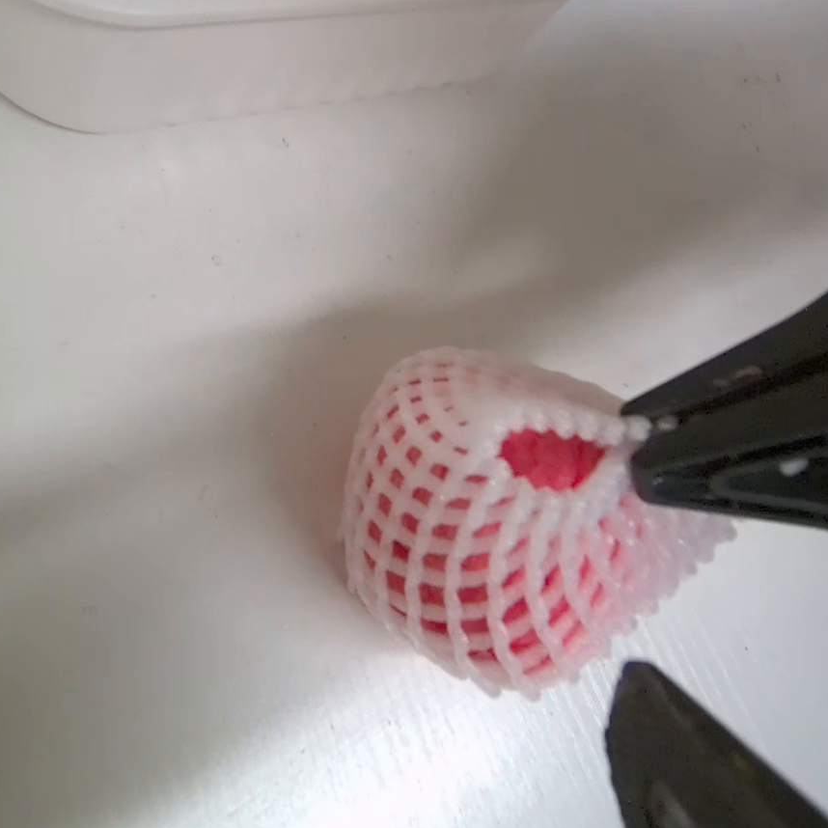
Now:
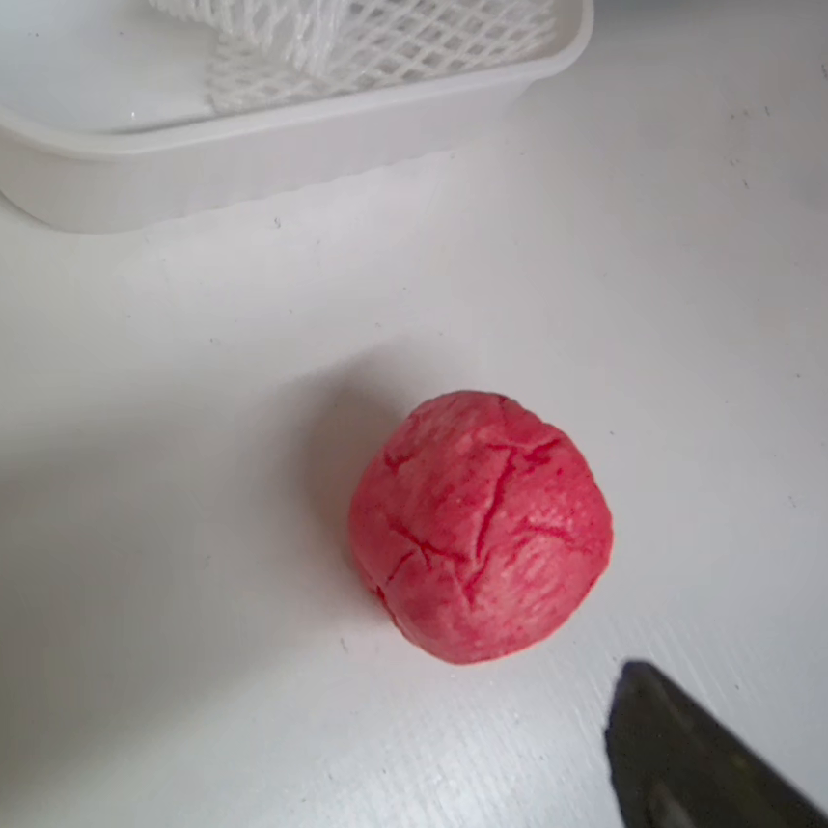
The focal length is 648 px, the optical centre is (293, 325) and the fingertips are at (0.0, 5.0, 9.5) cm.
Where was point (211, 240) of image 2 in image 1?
[214, 153]
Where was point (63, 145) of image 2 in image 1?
out of view
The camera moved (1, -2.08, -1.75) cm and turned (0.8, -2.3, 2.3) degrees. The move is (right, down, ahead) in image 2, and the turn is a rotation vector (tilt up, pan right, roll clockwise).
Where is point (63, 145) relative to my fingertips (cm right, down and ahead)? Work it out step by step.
In image 1: out of view, so can't triangulate
Estimated depth ≈ 16.2 cm
Right of the camera ≈ -5.8 cm
Down from the camera ≈ -4.2 cm
From the fingertips = (right, down, depth) - fingertips = (-5.8, -4.2, 16.2) - (0.0, 5.0, 9.5) = (-5.8, -9.2, 6.7) cm
Between the fingers? no
